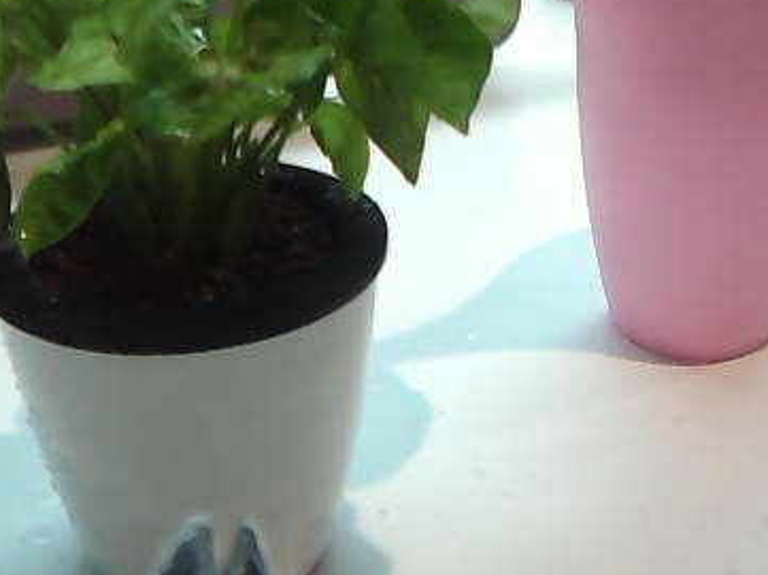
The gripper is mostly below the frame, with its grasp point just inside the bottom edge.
The left-right offset of the plant at (x=192, y=88) with respect to the end effector is 24 mm to the left.
The plant at (x=192, y=88) appears at a camera distance of 245 mm.
